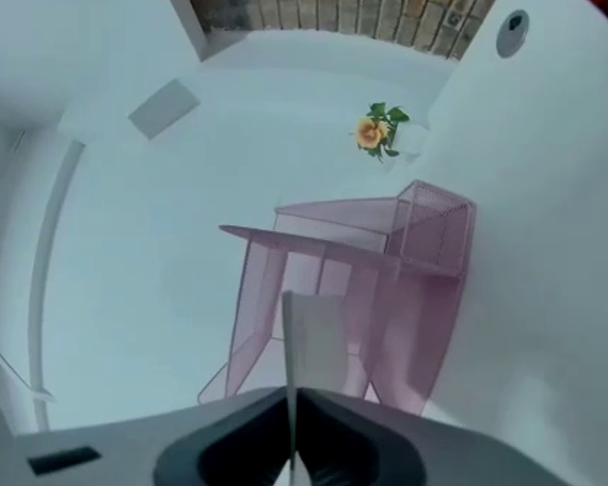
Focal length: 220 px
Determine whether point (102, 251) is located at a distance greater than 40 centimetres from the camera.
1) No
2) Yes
2

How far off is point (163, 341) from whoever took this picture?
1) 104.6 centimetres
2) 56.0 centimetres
2

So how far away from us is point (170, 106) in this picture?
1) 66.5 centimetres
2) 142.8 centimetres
1

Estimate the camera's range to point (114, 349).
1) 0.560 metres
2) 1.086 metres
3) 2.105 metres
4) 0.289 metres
1

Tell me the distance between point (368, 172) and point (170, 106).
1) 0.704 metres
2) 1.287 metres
1

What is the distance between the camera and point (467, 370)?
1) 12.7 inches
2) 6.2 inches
2

